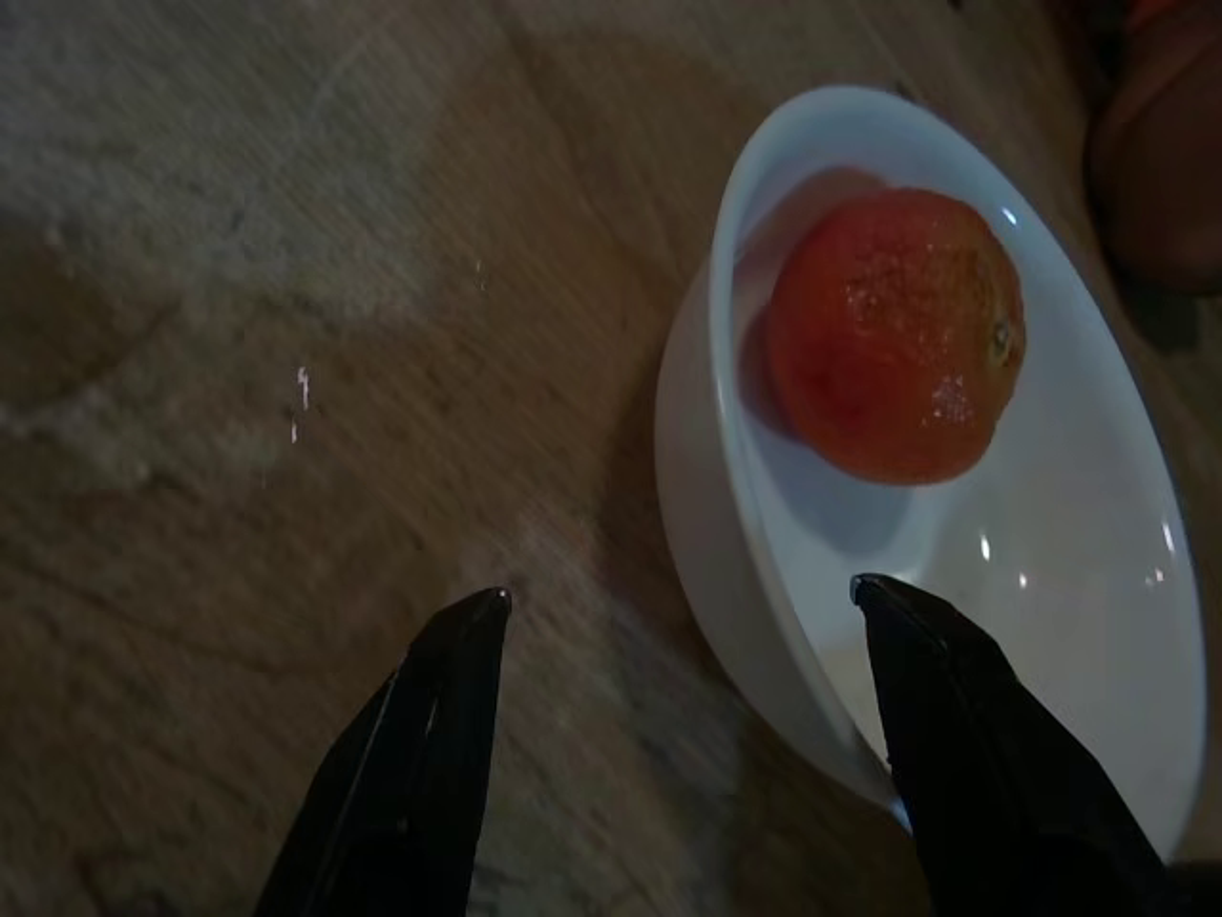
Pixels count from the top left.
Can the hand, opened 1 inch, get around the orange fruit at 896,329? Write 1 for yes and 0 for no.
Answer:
0
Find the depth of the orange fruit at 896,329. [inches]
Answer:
5.7 inches
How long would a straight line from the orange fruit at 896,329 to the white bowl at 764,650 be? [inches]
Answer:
2.7 inches
